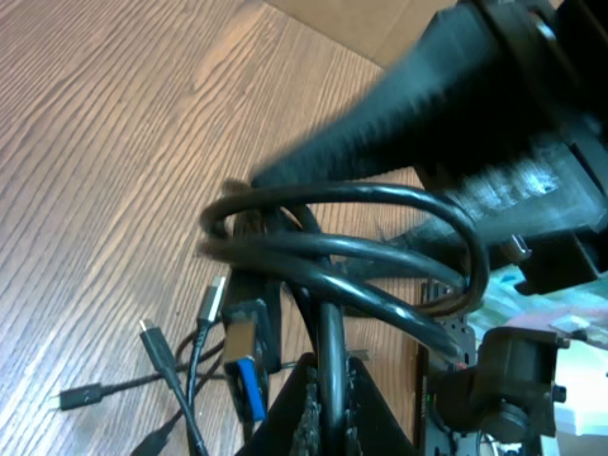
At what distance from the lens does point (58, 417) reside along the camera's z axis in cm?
33.6

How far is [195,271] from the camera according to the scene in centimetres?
43.2

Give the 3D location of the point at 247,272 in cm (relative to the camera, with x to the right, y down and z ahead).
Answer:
(-1.2, 1.0, 9.3)

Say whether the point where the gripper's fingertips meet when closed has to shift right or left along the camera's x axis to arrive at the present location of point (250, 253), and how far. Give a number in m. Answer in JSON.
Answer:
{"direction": "left", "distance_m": 0.018}

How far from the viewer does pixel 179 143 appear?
0.496 metres

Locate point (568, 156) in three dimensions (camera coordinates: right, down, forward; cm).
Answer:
(6.8, -1.8, 10.0)

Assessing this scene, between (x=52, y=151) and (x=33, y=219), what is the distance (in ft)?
0.260

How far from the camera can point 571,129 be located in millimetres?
101

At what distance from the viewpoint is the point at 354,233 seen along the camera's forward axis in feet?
1.748

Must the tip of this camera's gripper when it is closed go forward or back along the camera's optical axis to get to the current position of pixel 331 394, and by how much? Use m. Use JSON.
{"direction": "back", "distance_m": 0.017}

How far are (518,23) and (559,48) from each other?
0.013 m

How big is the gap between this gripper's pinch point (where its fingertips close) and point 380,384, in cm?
39.0

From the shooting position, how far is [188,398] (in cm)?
36.6

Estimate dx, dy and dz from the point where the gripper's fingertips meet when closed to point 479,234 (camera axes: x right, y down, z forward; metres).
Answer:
(0.037, -0.032, 0.005)

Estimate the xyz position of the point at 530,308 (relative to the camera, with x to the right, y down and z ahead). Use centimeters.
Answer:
(75.7, 26.9, 131.6)

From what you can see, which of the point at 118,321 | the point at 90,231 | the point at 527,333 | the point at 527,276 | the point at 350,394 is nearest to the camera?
the point at 350,394

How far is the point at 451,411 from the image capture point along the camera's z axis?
0.390m

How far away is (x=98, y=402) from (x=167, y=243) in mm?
155

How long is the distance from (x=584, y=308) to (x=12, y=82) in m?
1.499

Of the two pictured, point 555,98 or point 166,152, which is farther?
point 166,152

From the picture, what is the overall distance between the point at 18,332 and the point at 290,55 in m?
0.514

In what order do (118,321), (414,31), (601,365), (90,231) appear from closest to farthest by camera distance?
(601,365) → (118,321) → (90,231) → (414,31)

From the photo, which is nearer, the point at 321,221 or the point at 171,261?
the point at 171,261

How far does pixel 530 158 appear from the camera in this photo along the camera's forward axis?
0.345 feet

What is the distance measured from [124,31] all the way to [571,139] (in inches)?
22.91

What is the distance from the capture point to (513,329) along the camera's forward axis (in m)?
0.355

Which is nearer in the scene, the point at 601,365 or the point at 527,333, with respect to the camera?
the point at 601,365
